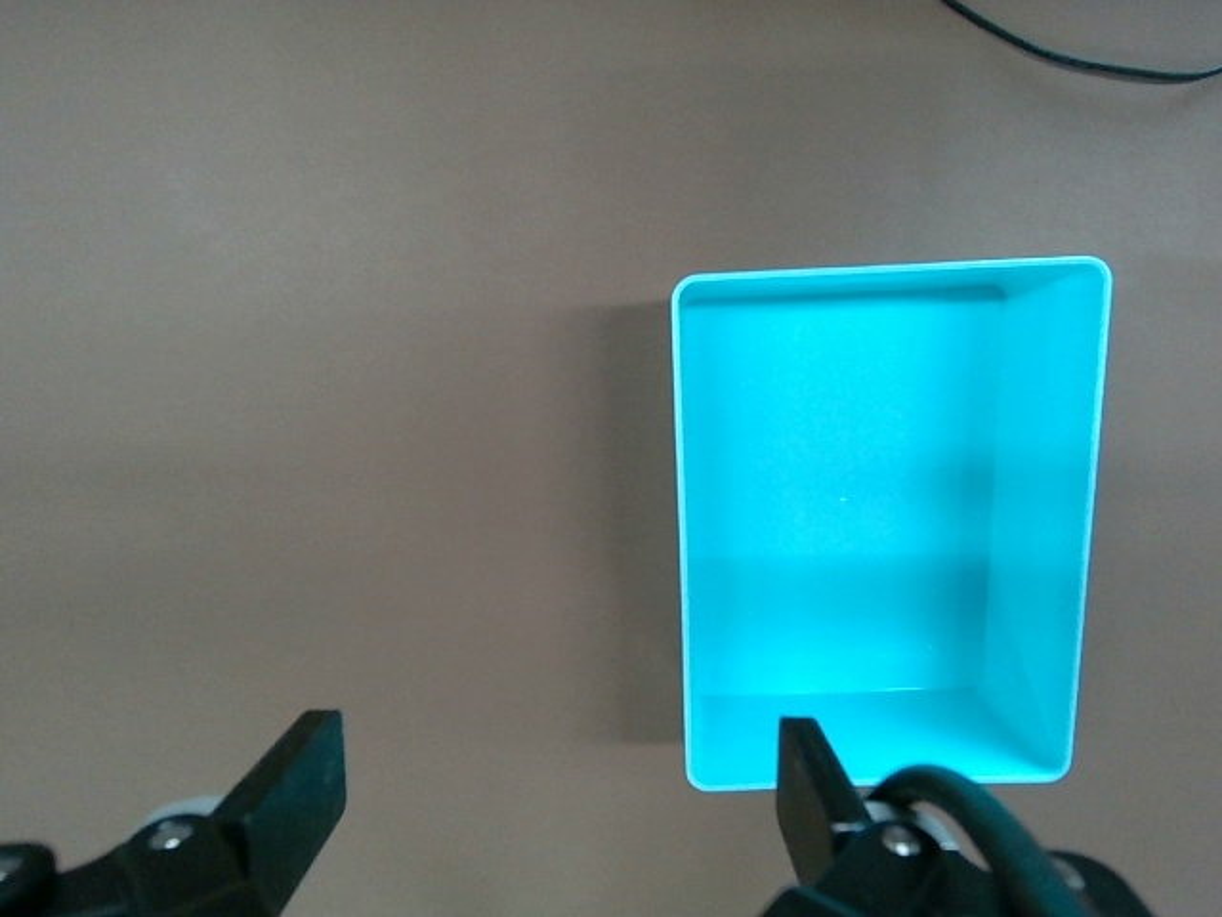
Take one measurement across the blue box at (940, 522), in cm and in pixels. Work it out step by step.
Actual size ≈ 25.5 cm
Edge pixels: (680, 530), (1090, 518)
Size in pixels = sqrt((1090 - 680)^2 + (530 - 518)^2) = 410 px
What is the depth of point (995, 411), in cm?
51.3
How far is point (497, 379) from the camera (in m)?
0.520
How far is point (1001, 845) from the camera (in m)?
0.101
